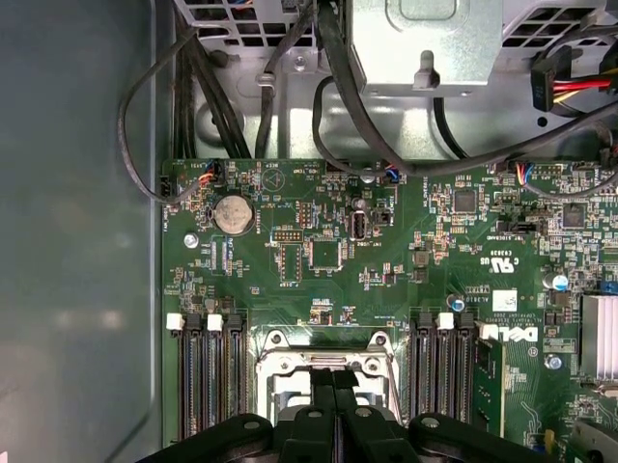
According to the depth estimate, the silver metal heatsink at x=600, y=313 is 19 cm from the camera.
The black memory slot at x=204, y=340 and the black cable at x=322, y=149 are 12 cm apart.
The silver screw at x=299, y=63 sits 21 cm from the camera.
